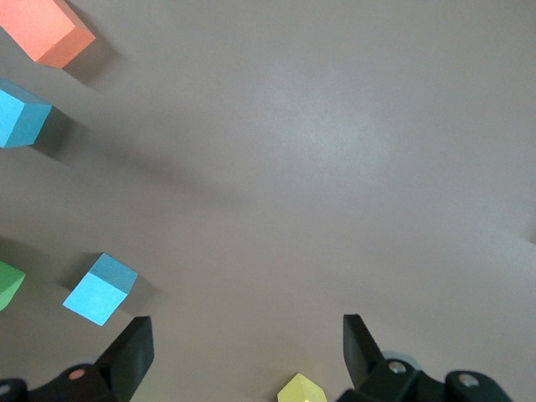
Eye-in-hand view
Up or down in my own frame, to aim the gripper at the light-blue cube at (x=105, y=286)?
down
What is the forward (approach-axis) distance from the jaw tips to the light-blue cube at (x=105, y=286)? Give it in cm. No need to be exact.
~26 centimeters
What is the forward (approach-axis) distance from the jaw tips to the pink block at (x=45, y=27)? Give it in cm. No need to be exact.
~20 centimeters
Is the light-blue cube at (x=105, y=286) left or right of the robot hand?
left
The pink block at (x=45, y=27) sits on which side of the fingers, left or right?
left
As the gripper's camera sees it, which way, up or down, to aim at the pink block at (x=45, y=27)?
up
